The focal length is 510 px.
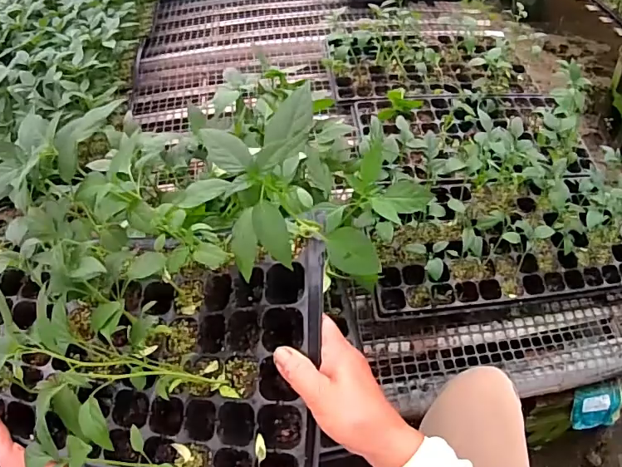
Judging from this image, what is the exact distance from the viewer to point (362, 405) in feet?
1.244

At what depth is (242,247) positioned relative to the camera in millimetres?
355

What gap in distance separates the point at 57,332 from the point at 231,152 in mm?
221

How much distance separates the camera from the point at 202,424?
46.4cm

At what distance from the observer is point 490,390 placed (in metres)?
0.562

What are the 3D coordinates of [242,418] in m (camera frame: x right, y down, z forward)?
(-0.060, 0.166, 0.435)

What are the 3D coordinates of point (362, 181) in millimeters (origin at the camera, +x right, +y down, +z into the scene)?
(65, -66, 647)

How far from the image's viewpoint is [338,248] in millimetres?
381

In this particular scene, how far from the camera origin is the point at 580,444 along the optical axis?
0.952 m

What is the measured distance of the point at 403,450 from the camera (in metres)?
0.367

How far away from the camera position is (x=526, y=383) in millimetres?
760

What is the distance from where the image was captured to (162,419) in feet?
1.582

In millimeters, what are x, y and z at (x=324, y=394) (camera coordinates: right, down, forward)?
(12, 126, 388)
